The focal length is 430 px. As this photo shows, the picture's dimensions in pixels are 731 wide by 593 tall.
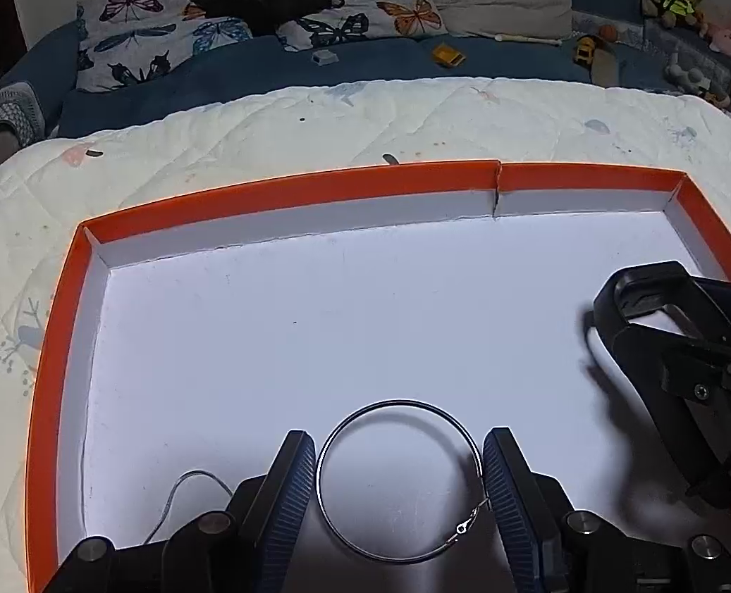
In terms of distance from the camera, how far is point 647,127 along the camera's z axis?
0.270 metres

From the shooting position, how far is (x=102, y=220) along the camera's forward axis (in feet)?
0.515

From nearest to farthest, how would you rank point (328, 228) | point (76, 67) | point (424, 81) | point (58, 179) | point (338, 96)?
point (328, 228) < point (58, 179) < point (338, 96) < point (424, 81) < point (76, 67)

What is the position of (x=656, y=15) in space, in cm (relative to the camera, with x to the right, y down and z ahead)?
(120.5, -125.8, 125.9)

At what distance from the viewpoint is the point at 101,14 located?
98.6cm

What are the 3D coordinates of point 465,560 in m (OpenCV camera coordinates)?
(0.029, 0.081, 0.112)

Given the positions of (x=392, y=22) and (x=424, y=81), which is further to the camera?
(x=392, y=22)

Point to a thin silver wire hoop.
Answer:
[399, 480]

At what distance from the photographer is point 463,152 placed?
0.225 meters

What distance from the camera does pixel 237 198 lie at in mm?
166

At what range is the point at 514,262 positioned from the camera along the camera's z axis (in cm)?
17.6

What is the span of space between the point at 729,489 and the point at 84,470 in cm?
22.6

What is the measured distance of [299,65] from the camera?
1.015 m

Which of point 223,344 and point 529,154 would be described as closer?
point 223,344

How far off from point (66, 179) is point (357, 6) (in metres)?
1.229

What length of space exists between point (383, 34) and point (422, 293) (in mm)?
1248

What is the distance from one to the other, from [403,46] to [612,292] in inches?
47.67

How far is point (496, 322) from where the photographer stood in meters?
0.160
